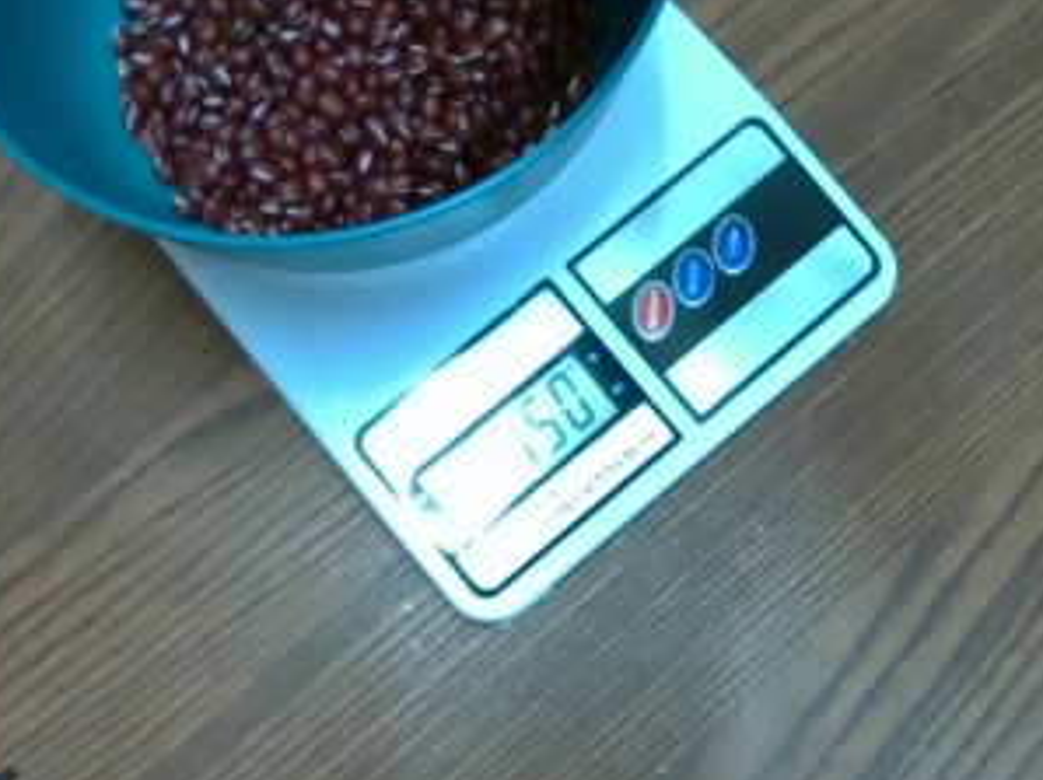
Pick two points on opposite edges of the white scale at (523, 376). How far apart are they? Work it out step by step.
Physical size ≈ 15.3 cm
Edges: (322, 447), (755, 87)
Size in the image = √((755 - 322)² + (447 - 87)²) = 563 px
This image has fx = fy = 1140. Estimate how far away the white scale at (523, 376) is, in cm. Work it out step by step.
Depth = focal length · physical size / size in the image = 1140 · 15.3 / 563 = 31.0 cm
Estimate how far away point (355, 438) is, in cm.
29.7
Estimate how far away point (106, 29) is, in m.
0.288
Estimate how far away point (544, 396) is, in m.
0.299
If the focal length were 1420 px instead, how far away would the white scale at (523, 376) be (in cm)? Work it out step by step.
Depth = focal length · physical size / size in the image = 1420 · 15.3 / 563 = 38.6 cm
